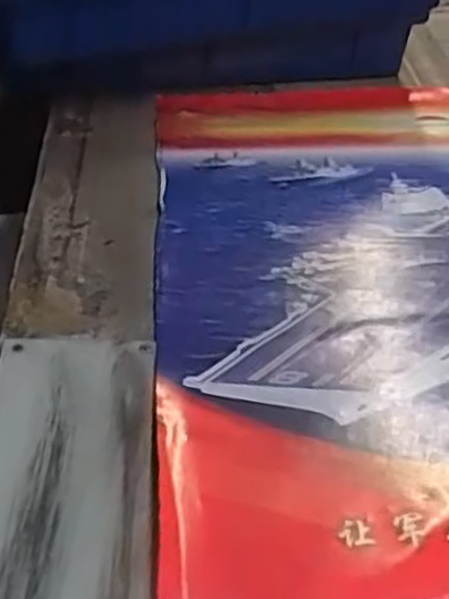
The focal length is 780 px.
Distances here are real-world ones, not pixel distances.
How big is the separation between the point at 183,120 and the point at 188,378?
32.3 centimetres

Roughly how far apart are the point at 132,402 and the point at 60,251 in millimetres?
163

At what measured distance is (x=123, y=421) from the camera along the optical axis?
44.1 centimetres

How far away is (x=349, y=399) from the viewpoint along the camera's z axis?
46.8 centimetres

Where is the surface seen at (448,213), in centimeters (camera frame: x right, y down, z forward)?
(17.4, -6.7, 61.0)

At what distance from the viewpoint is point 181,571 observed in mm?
383

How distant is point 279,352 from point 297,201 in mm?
171

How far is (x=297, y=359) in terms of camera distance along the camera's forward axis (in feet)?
1.60

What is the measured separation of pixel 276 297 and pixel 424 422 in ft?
0.42

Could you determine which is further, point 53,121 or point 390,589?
point 53,121

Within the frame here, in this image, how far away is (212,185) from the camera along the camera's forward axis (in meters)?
0.64

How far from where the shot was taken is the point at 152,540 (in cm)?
39.2

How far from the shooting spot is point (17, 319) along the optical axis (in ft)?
1.69

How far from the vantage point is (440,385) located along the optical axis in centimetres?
47.9

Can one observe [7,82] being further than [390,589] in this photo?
Yes

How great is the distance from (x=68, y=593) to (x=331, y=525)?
132 millimetres

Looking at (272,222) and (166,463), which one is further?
(272,222)

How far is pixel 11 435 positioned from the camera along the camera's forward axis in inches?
17.07

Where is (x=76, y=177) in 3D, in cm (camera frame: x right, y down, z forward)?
(-12.3, -10.2, 63.8)

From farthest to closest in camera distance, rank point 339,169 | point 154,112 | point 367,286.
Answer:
point 154,112 → point 339,169 → point 367,286

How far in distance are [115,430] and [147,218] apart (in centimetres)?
21.1

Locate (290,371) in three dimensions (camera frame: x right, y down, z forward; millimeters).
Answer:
(40, 43, 481)

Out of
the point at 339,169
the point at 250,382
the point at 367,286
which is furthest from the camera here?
the point at 339,169
